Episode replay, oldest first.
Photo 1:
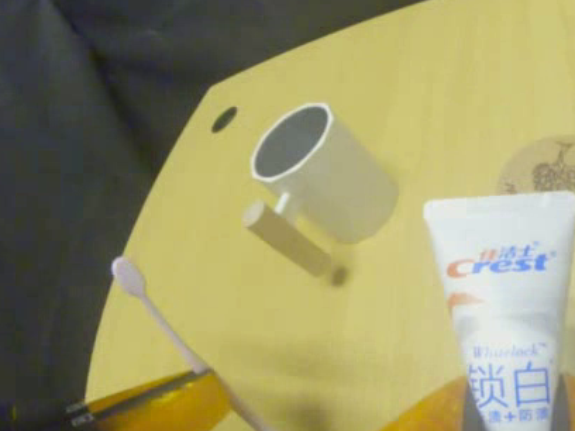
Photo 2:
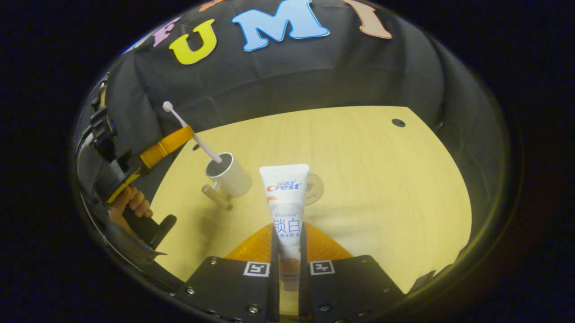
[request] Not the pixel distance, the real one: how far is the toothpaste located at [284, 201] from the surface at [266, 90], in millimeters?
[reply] 617
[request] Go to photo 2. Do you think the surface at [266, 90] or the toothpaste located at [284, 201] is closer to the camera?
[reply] toothpaste located at [284, 201]
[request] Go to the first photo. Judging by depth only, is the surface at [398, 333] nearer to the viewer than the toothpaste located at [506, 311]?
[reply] no
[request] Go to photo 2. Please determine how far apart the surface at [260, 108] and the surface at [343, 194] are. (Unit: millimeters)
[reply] 576
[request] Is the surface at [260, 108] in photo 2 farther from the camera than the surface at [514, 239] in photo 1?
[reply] yes
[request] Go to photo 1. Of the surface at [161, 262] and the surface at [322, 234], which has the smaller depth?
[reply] surface at [322, 234]
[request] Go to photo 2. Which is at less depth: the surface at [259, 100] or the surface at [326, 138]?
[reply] surface at [326, 138]
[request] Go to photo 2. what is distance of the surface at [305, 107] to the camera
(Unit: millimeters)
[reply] 591
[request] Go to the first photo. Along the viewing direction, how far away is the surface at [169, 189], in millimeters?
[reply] 730
